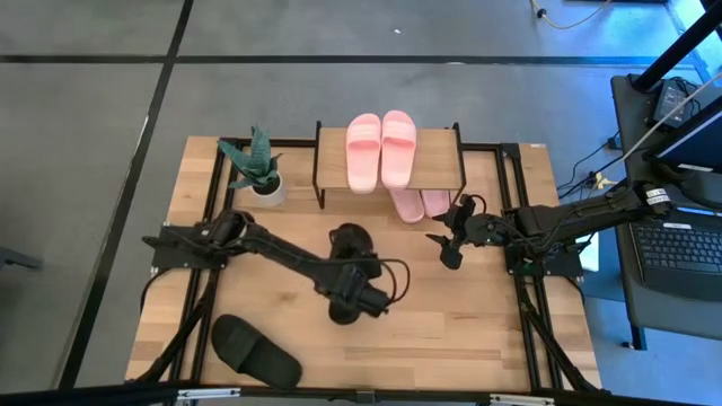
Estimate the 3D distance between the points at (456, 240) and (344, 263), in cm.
31.7
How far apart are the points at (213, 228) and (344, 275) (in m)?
0.272
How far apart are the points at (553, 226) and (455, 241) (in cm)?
21.8
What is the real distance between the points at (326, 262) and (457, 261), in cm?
33.8
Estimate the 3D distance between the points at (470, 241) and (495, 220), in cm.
13.0
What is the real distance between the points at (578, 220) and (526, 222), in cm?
9.8
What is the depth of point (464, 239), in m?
0.854
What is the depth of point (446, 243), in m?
0.870
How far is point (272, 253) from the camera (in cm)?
66.5
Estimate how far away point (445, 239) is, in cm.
86.7
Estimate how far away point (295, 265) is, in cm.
67.1
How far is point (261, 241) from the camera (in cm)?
66.5
